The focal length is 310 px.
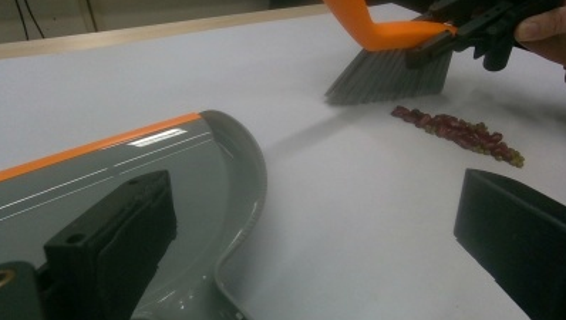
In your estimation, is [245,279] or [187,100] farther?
[187,100]

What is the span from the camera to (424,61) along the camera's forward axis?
270mm

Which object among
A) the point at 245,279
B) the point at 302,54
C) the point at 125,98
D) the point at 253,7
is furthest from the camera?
the point at 253,7

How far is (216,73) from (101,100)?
4.40 inches

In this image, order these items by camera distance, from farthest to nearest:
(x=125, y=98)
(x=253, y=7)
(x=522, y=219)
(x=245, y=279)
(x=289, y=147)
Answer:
1. (x=253, y=7)
2. (x=125, y=98)
3. (x=289, y=147)
4. (x=245, y=279)
5. (x=522, y=219)

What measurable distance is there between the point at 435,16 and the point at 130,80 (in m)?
0.290

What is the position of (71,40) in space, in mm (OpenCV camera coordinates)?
(-257, -145, 375)

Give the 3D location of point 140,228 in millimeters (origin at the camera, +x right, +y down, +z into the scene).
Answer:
(-33, 16, 72)

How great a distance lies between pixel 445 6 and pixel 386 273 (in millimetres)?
243

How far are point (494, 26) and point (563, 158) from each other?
0.137 meters

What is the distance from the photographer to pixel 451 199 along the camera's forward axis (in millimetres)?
220

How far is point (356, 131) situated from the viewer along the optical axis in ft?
0.889

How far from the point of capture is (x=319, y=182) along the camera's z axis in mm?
218

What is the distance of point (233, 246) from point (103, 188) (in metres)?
0.094

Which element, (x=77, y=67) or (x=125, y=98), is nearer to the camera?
(x=125, y=98)

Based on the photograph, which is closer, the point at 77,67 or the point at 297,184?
the point at 297,184

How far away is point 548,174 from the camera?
255mm

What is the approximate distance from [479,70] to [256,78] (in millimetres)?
309

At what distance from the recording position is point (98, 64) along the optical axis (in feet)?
1.008

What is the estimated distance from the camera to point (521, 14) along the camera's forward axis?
0.250 metres

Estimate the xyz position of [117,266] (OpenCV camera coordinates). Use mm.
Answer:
(-34, 22, 64)

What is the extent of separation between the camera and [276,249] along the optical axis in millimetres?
174

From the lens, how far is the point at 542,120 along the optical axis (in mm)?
327
